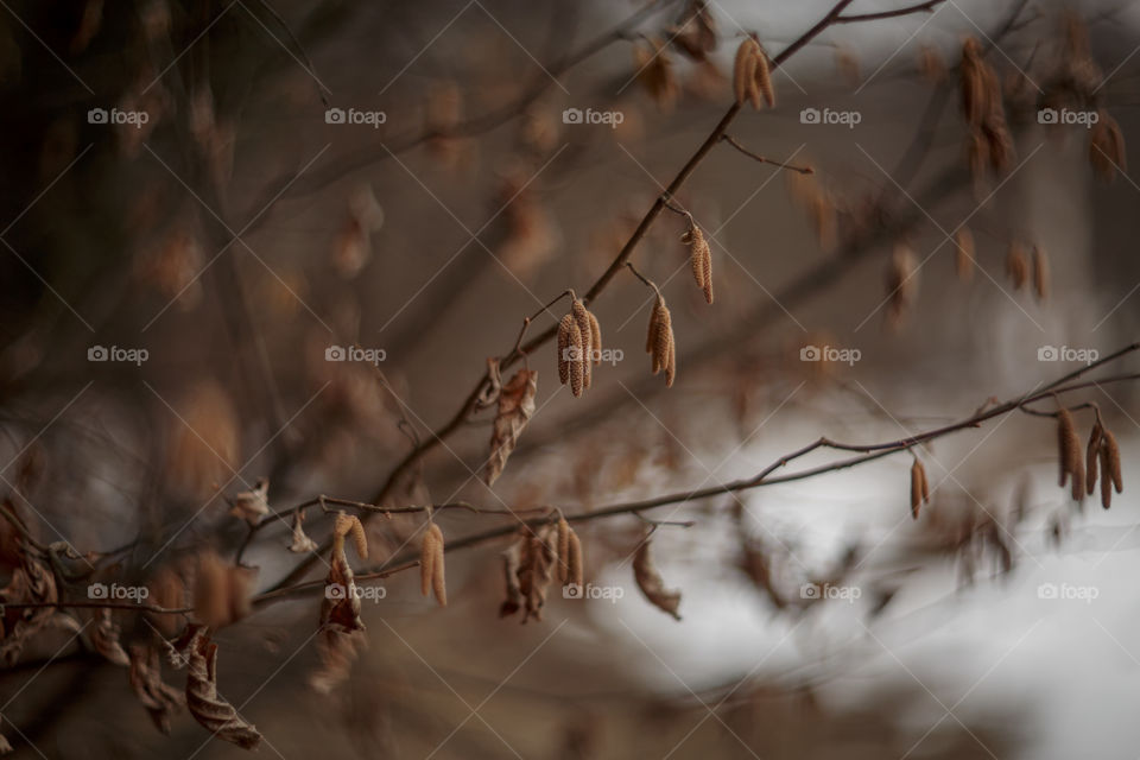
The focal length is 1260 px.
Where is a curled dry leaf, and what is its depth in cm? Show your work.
Location: (511, 420)
Edges: (488, 485), (529, 369)
Size in the image = √((529 - 488)² + (485 - 369)²) = 123 px
Actual size ≈ 4.8 cm
Depth = focal length · actual size / size in the image = 1260 · 4.8 / 123 = 49.2 cm
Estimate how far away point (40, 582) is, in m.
0.51
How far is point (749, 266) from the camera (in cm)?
64.4
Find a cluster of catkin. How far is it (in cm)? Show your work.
Location: (983, 113)
Edges: (969, 37), (995, 171)
Size in the image = √((995 - 969)² + (171 - 37)²) = 136 px
Actual size ≈ 6.2 cm
Depth = focal length · actual size / size in the image = 1260 · 6.2 / 136 = 57.4 cm
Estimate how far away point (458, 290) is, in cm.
63.9
